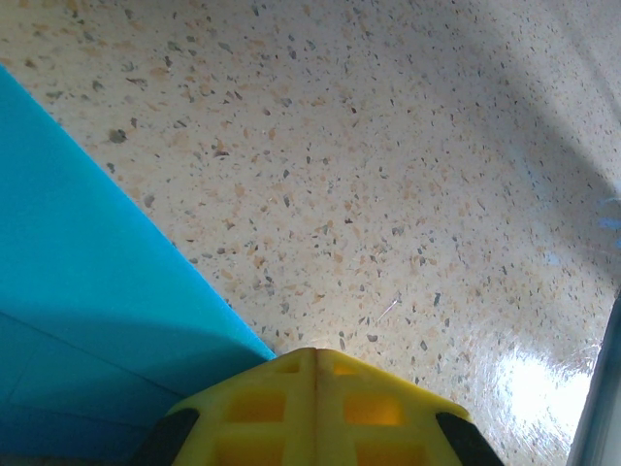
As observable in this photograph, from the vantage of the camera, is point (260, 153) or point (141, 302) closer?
point (141, 302)

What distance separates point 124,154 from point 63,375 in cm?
4.7

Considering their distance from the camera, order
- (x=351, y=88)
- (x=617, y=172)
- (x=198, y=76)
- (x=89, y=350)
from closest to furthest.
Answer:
(x=89, y=350)
(x=198, y=76)
(x=351, y=88)
(x=617, y=172)

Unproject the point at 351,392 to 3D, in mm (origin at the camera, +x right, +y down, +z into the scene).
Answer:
(8, 30, 71)

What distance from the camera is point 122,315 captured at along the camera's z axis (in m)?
0.076

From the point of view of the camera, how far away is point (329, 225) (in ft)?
0.373

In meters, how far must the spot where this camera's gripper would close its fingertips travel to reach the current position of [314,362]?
0.013

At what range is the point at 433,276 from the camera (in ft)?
0.444

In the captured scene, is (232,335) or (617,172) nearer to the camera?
(232,335)

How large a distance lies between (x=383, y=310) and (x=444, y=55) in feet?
0.412

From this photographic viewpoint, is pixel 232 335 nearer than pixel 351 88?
Yes

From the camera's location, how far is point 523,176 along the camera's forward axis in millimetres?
191

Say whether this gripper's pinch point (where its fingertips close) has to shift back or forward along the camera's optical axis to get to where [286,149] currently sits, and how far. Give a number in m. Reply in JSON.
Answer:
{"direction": "forward", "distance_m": 0.018}

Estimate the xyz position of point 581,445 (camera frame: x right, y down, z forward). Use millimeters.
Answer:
(121, 95, 167)

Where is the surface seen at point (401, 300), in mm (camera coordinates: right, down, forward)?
(30, 22, 124)

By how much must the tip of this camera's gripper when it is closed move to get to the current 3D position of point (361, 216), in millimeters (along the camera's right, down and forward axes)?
(15, -39, 29)

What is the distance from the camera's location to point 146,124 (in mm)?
89

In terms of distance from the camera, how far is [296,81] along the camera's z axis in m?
0.119

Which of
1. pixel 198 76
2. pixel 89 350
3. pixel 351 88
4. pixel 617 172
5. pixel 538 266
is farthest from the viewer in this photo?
pixel 617 172

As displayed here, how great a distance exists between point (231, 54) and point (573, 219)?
0.209m

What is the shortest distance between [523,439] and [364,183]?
11.7 centimetres

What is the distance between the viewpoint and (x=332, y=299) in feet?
0.356

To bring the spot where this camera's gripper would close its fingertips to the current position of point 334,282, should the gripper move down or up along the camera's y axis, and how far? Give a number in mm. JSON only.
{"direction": "up", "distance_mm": 20}

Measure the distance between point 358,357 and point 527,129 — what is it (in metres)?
0.171

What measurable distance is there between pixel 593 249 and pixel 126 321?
25.1cm

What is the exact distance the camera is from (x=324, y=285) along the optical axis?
10.8 cm

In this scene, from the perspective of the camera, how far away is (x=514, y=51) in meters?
0.220
